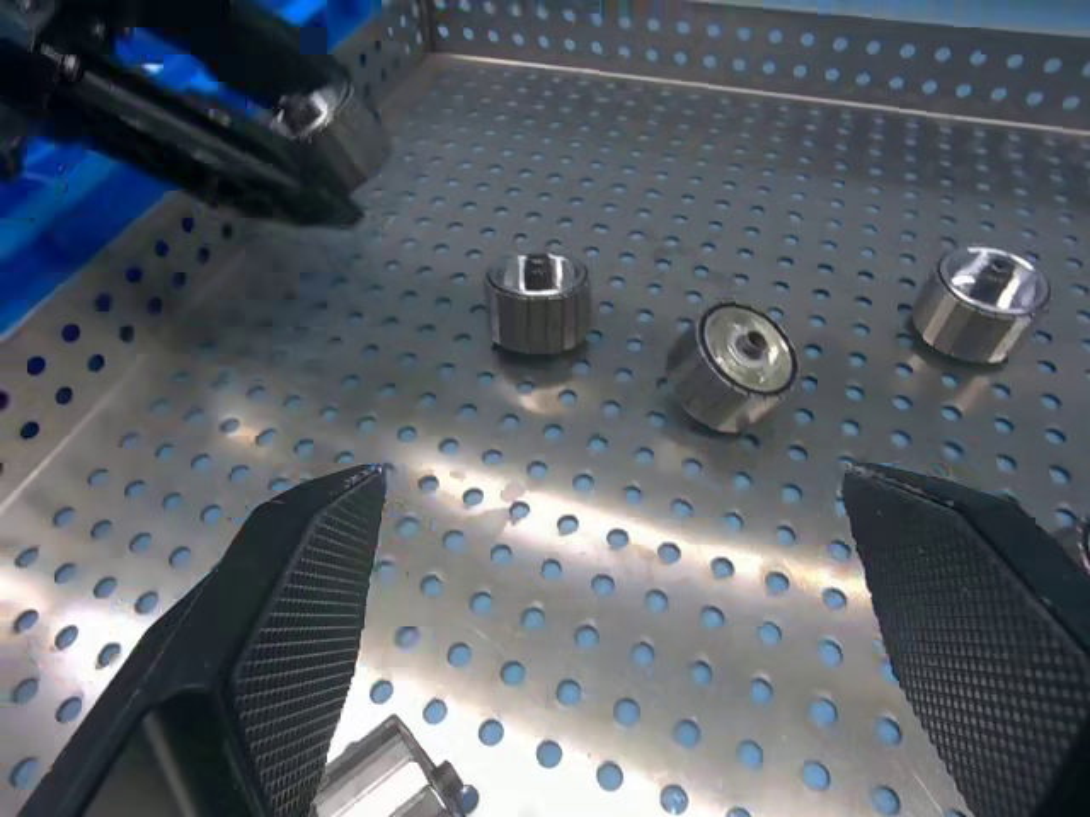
I'd like to know the width of the metal roller at pixel x=733, y=365. (Unit: centimetres)

4.2

